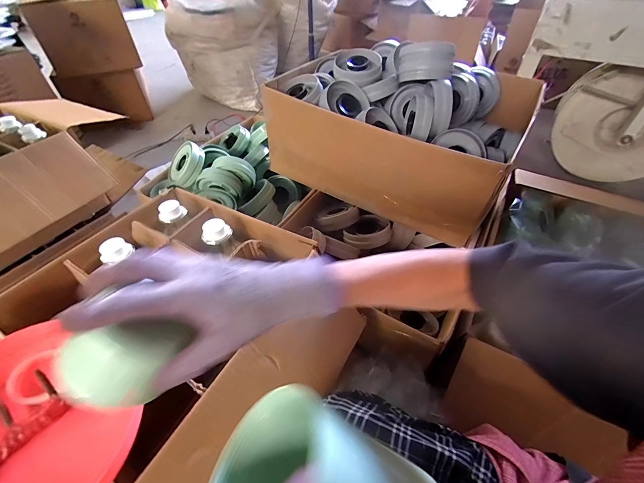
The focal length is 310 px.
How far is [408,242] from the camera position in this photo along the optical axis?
868 mm

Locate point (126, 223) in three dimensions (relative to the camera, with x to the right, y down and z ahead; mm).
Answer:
(-373, -34, 583)

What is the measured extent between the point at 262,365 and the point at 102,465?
0.181 m

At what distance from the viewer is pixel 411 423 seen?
1.372 feet

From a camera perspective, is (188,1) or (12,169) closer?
(12,169)

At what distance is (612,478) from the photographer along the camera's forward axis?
0.758ft

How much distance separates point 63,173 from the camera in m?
0.790

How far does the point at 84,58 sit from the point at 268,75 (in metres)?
1.122

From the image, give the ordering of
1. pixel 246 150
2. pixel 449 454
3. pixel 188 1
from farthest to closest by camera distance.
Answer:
pixel 188 1
pixel 246 150
pixel 449 454

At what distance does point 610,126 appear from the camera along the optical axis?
1.587 metres

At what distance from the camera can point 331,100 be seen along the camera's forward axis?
2.544 ft

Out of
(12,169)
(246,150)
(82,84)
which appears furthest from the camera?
(82,84)

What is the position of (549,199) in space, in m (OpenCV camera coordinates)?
(0.756, -0.141, 1.018)

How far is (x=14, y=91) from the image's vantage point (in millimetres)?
1356

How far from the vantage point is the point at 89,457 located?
0.306 meters

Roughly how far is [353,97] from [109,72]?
176.4 centimetres

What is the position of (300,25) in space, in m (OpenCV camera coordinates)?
(-0.164, -1.678, 2.384)

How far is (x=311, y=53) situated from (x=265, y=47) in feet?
1.161

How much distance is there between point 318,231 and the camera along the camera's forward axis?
77.2cm

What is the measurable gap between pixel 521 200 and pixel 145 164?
5.960 ft

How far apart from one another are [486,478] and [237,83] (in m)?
2.410

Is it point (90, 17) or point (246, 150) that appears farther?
point (90, 17)

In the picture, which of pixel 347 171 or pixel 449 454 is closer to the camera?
pixel 449 454
